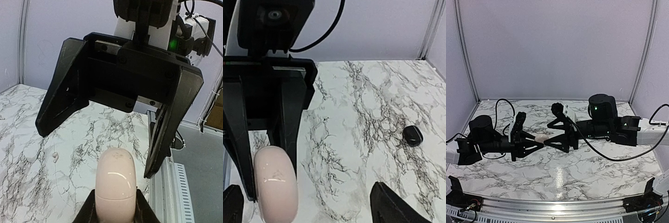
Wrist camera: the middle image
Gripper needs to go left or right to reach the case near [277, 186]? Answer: left
